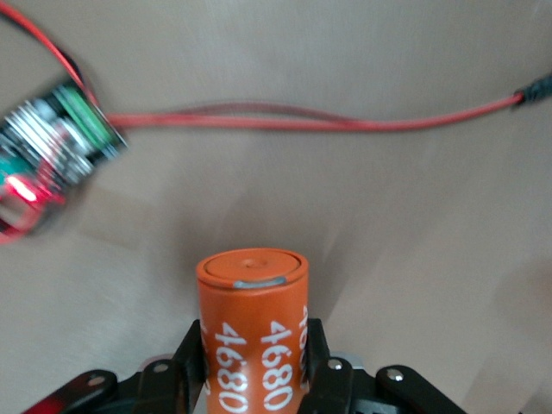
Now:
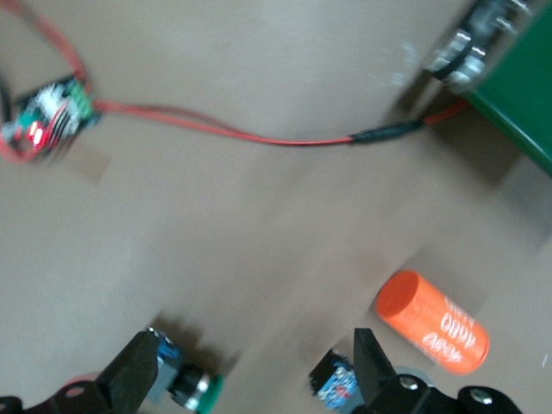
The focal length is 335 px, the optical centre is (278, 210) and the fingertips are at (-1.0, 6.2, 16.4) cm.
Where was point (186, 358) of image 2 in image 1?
out of view
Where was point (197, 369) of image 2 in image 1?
out of view
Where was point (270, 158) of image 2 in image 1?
[399, 153]
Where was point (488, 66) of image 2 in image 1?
out of view
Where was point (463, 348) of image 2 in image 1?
out of view
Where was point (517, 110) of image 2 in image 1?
out of view
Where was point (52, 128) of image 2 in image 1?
[50, 174]
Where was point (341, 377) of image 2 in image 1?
out of view
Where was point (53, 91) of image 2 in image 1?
[37, 114]
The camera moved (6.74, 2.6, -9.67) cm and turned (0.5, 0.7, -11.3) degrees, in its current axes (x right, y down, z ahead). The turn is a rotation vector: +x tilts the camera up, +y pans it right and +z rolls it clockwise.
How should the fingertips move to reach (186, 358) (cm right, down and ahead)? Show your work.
In image 1: out of view, so can't triangulate
Depth ≈ 28.1 cm
Right of the camera = (x - centre x) * depth / focal length = (186 - 278) * 28.1 / 335 = -7.7 cm
Down from the camera = (y - centre y) * depth / focal length = (358 - 210) * 28.1 / 335 = 12.4 cm
Offset = (right, down, depth) - fingertips = (-7.7, 12.4, 28.1) - (-1.0, 6.2, 16.4) = (-6.7, 6.2, 11.7) cm
If I closed now, would that point be between the fingertips? no
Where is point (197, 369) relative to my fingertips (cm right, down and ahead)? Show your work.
In image 1: out of view, so can't triangulate
Depth ≈ 26.8 cm
Right of the camera = (x - centre x) * depth / focal length = (197 - 278) * 26.8 / 335 = -6.5 cm
Down from the camera = (y - centre y) * depth / focal length = (369 - 210) * 26.8 / 335 = 12.7 cm
Offset = (right, down, depth) - fingertips = (-6.5, 12.7, 26.8) - (-1.0, 6.2, 16.4) = (-5.5, 6.5, 10.4) cm
If I closed now, would that point be between the fingertips? no
